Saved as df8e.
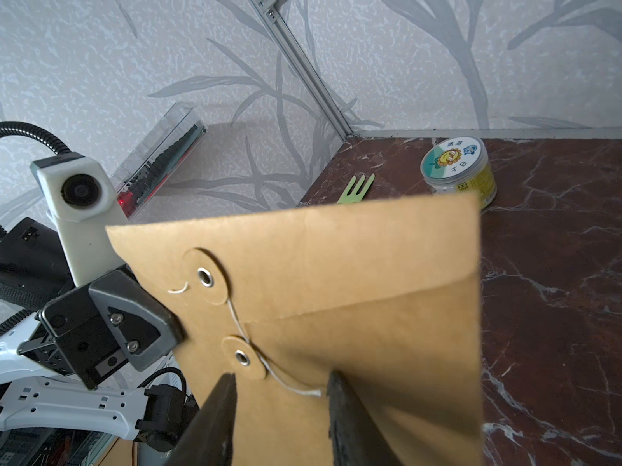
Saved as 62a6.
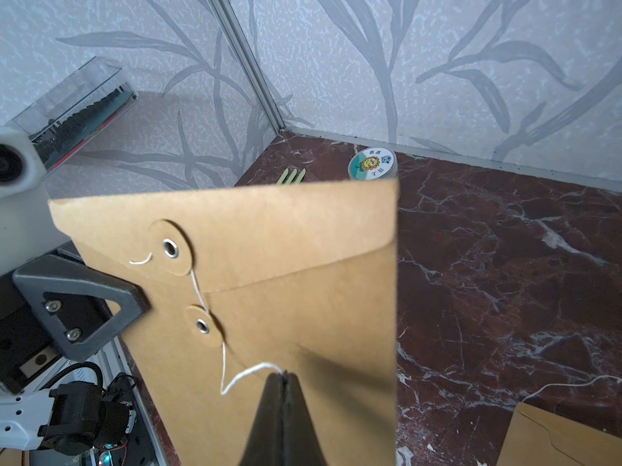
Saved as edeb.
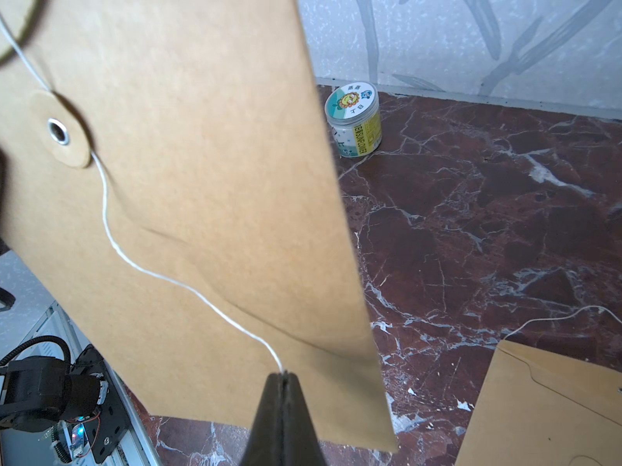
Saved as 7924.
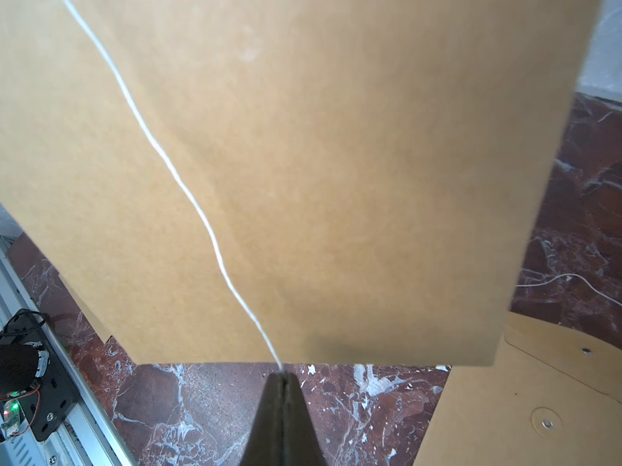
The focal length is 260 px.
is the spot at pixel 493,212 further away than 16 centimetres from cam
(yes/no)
No.

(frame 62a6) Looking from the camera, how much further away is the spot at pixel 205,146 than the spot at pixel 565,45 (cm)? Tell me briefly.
34.6 centimetres farther.

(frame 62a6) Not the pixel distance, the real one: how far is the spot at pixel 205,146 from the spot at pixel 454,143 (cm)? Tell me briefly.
roughly 60.9 centimetres

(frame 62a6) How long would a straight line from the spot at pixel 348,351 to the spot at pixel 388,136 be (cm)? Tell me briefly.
Best guess: 62.9 centimetres.

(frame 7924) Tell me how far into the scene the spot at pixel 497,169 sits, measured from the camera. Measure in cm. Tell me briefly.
It's about 6.8 centimetres away.

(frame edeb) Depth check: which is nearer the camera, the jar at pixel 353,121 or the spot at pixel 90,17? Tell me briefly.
I'd say the spot at pixel 90,17.

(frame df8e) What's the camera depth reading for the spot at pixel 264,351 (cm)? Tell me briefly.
10.3 centimetres, roughly.

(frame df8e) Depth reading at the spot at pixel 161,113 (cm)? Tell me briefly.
Around 58.5 centimetres.

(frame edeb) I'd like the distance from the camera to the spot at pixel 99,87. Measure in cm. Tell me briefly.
Looks like 7.0 centimetres.

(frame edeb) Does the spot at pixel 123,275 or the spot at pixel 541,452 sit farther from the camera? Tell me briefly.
The spot at pixel 541,452 is more distant.

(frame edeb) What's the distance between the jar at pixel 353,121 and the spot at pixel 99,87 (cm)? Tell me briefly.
~39.5 centimetres

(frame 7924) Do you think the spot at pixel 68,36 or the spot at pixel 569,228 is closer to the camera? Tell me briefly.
the spot at pixel 68,36

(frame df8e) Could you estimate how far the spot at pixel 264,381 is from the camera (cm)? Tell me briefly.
The depth is 11.1 centimetres.

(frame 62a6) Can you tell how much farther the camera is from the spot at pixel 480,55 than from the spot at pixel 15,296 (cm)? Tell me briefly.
Around 29.9 centimetres deeper.

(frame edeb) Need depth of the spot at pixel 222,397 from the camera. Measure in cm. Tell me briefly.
Roughly 14.7 centimetres from the viewpoint.

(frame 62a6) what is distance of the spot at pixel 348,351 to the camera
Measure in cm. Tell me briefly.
The camera is 9.1 centimetres from the spot at pixel 348,351.

